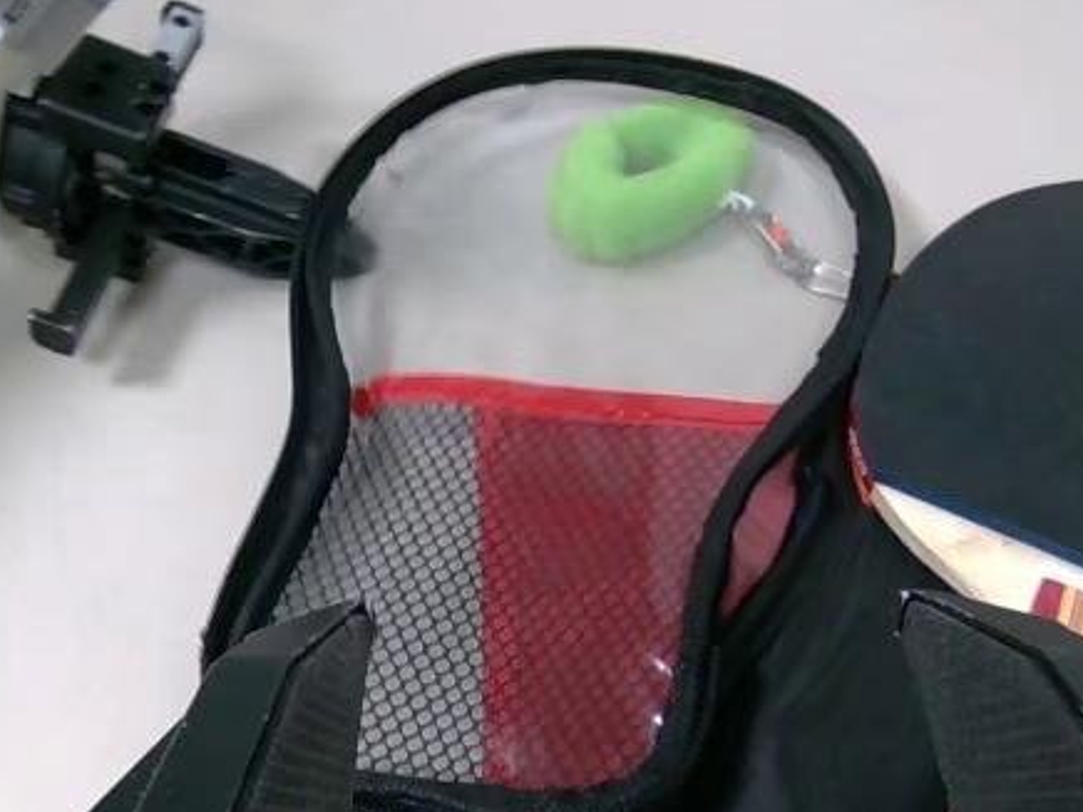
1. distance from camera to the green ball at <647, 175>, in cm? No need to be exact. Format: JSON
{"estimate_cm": 32}
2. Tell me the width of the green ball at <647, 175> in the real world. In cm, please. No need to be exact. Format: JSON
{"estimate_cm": 7}
